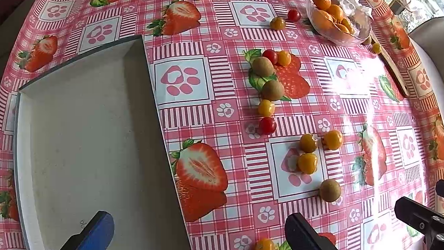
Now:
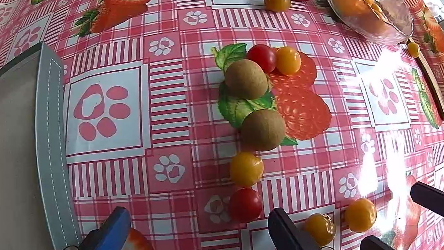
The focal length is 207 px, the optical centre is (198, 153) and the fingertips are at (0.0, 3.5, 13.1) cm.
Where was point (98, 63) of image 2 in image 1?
[174, 53]
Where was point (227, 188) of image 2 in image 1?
[257, 120]
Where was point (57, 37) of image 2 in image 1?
[133, 34]
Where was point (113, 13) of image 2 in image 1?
[177, 24]
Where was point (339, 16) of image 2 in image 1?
[317, 30]
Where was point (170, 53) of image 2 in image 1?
[219, 52]
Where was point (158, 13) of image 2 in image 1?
[208, 28]
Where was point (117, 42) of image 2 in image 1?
[185, 42]
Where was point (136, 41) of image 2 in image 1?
[197, 43]
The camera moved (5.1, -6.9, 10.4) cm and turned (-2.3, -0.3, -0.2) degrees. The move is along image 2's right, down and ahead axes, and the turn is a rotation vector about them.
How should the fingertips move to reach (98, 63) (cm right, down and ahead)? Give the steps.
Match in image 1: (174, 53)
Lens distortion: too large to triangulate
Depth by eye: about 14.3 cm
Right of the camera: about -8.2 cm
Down from the camera: about -7.4 cm
From the fingertips = (right, down, depth) - fingertips = (-8.2, -7.4, 14.3) - (0.0, 3.5, 13.1) = (-8.2, -10.9, 1.2) cm
Between the fingers? no
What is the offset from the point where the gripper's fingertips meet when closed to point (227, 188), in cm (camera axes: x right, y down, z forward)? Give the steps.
Match in image 1: (257, 120)
Lens distortion: small
Corrected for the turn = (257, 120) rotated by (2.3, 0.3, 0.2) degrees = (259, 112)
Disparity in y = 112 - 188 = -76 px
Pixels from centre = 112 - 153 = -41 px
Depth = (focal length * move down - pixels from centre * move ahead) / disparity = (207 * (-6.9) - (-41) * 10.4) / (-76) = (-1428.3 - (-426.4)) / (-76) = -1001.9 / (-76) = 13.2 cm
Right of the camera = (x - centre x) * depth / focal length = (227 - 198) * 13.2 / 207 = 1.8 cm
Down from the camera = (y - centre y) * depth / focal length = (188 - 153) * 13.2 / 207 = 2.2 cm
From the fingertips = (right, down, depth) - fingertips = (1.8, 2.2, 13.2) - (0.0, 3.5, 13.1) = (1.8, -1.3, 0.1) cm
Between the fingers? maybe
